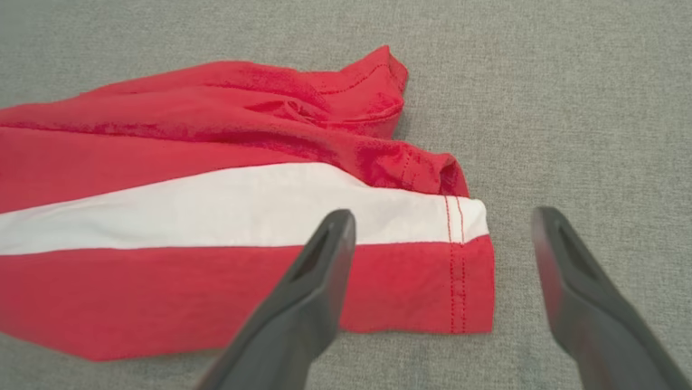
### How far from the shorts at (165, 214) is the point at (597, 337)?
18.3 cm

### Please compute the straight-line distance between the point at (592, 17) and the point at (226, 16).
25.7 cm

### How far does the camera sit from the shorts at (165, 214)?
20.8 cm

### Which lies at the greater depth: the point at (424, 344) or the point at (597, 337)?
the point at (424, 344)

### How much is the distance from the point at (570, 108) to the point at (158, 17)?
30.0 cm

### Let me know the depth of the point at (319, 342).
8.7 cm

